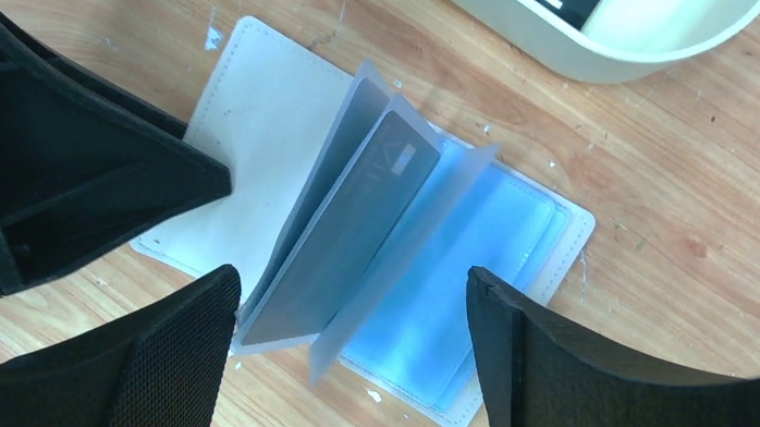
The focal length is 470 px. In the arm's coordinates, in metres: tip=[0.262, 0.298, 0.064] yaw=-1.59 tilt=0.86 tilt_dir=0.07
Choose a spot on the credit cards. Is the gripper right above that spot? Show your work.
Credit cards: at (350, 231)
Going straight down, the gripper lands at: (361, 271)
Gap right in the image ≈ -0.001 m
Gap up in the image ≈ 0.015 m
Image right, in the arm's axes = (cos(yaw), sin(yaw)) = (cos(-1.59), sin(-1.59)) = (-0.019, -1.000)
Image up, in the arm's axes = (-sin(yaw), cos(yaw)) = (1.000, -0.019)
Move = gap right × image right + gap up × image up = -0.001 × (-0.019, -1.000) + 0.015 × (1.000, -0.019) = (0.015, 0.001) m
New position = tip + move = (0.262, 0.298) + (0.015, 0.001) = (0.277, 0.299) m
Distance to move = √(0.015² + 0.001²) = 0.015 m
Lined up (within 0.02 m)? 0.015 < 0.02, so yes
